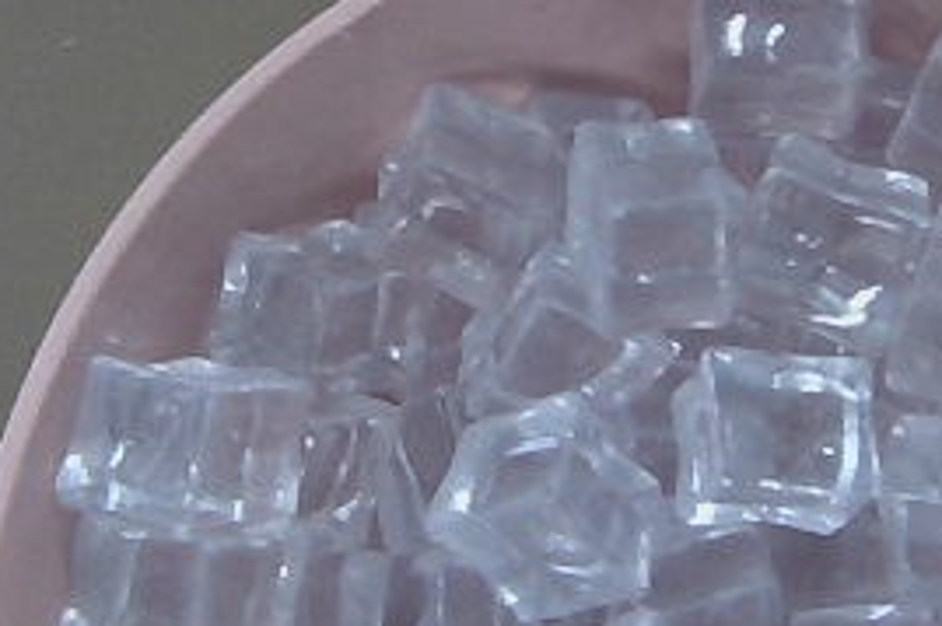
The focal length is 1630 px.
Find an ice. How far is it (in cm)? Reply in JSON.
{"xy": [772, 442], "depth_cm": 22.7}
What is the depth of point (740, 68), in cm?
23.0
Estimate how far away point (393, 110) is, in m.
0.232
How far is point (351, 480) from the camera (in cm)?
22.4
